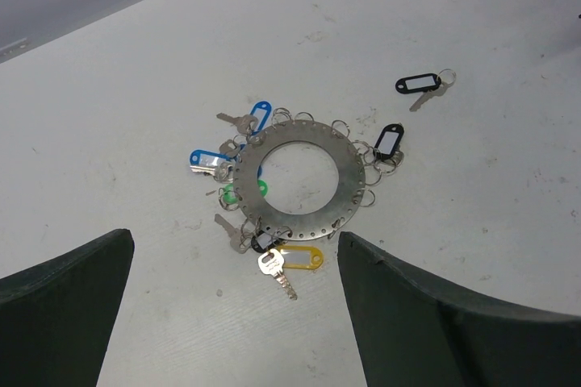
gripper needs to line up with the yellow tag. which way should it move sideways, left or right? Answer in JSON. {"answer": "right"}
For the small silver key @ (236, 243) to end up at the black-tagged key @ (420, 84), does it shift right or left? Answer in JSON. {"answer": "right"}
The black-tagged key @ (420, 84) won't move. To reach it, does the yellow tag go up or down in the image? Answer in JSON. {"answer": "up"}
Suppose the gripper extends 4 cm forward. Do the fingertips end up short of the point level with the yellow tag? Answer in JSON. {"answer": true}
